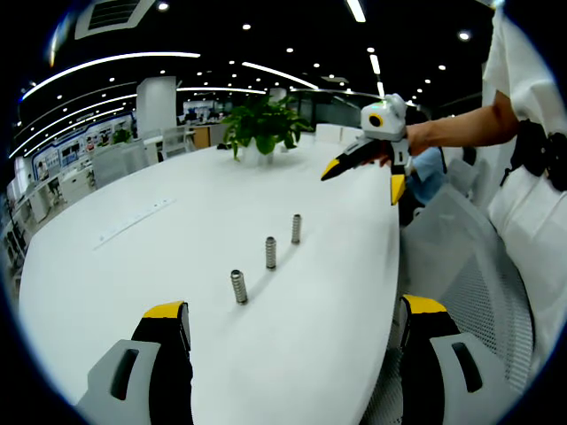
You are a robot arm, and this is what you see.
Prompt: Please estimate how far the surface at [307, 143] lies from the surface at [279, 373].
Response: About 1.401 metres.

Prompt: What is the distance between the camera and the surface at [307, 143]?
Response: About 1.345 metres.

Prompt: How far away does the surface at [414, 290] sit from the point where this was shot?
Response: About 0.259 metres.

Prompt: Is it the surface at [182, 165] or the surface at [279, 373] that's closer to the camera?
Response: The surface at [279, 373].

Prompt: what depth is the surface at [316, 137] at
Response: About 1.547 metres.

